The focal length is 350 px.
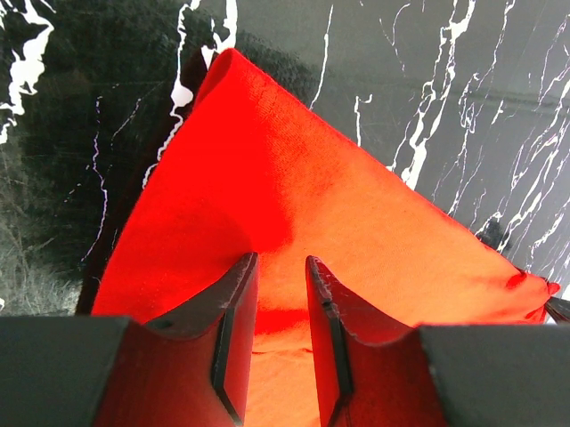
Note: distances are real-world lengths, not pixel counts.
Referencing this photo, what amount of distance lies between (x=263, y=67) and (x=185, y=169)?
46 millimetres

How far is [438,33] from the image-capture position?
0.17m

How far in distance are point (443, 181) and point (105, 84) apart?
0.20 m

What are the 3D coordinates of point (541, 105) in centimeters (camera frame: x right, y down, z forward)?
(19.5, -8.5, 26.3)

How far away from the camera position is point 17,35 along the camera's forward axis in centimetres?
8.5

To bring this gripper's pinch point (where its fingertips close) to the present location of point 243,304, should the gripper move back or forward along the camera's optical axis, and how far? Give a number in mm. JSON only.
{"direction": "back", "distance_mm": 51}

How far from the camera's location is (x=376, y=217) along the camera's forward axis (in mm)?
181

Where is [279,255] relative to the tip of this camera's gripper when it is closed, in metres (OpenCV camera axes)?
(-0.001, -0.002, 0.009)

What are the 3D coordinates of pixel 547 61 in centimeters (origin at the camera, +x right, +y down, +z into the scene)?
(18.4, -10.9, 24.2)

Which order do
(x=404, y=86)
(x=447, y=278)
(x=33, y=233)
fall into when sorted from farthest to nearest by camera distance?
1. (x=447, y=278)
2. (x=404, y=86)
3. (x=33, y=233)

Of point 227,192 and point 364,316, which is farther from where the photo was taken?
point 227,192

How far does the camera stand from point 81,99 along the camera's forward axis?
0.10 m

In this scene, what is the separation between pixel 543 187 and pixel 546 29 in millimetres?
168

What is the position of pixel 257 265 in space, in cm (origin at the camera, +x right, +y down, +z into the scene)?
(-1.1, 1.9, 13.8)

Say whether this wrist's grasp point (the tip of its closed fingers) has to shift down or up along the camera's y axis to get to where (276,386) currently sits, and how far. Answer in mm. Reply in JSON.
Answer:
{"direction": "down", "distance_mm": 80}

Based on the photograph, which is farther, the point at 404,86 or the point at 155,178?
the point at 404,86

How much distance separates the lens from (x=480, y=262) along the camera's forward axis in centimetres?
27.5

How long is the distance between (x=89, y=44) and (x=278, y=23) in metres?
0.06

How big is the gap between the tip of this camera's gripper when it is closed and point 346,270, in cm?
5.5

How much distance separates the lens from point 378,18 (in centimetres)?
14.5

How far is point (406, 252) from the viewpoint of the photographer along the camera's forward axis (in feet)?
0.70

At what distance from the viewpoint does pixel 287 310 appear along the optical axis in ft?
0.59

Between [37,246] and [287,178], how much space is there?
0.09m

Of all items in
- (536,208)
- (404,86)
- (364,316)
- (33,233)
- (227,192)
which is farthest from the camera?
(536,208)

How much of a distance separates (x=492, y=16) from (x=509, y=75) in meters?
0.05

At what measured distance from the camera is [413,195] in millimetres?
190

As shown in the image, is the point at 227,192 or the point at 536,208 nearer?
the point at 227,192
